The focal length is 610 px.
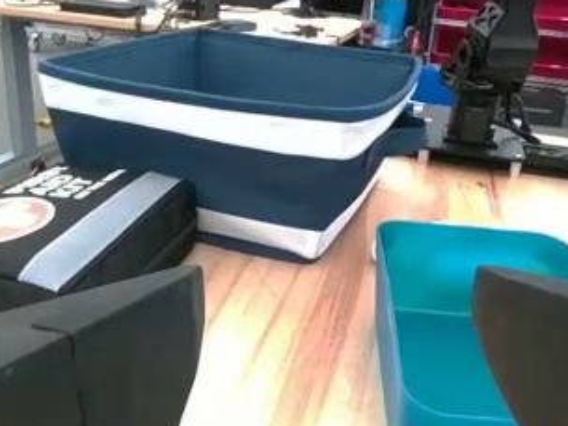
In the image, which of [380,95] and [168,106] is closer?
[168,106]

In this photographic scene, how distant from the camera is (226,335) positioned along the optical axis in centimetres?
39.5

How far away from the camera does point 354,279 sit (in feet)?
1.54

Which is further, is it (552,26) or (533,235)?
(552,26)

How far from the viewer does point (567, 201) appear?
0.64m

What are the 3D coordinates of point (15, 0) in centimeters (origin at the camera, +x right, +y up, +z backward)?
(-97.3, 77.0, -216.0)

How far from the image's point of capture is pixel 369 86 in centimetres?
62.5

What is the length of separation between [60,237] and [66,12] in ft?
6.37

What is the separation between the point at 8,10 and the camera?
6.683 ft

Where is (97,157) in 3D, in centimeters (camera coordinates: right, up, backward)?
(-14.8, 4.5, -48.0)

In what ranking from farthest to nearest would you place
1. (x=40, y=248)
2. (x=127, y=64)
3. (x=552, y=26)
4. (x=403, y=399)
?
(x=552, y=26) → (x=127, y=64) → (x=40, y=248) → (x=403, y=399)

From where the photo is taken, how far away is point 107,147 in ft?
1.54

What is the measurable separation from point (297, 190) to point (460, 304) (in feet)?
0.47

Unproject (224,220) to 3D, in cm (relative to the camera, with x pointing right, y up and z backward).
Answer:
(-4.7, -0.6, -48.2)

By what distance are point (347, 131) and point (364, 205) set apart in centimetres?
19.4

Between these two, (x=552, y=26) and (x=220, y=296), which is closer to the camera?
(x=220, y=296)

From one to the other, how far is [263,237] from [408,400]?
0.790 ft

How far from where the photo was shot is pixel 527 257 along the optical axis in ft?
1.39

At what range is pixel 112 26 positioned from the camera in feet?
6.63

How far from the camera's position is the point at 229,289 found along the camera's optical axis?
443mm

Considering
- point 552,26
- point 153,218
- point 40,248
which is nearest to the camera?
point 40,248

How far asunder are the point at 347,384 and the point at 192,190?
0.20 m

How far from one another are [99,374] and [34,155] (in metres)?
2.81
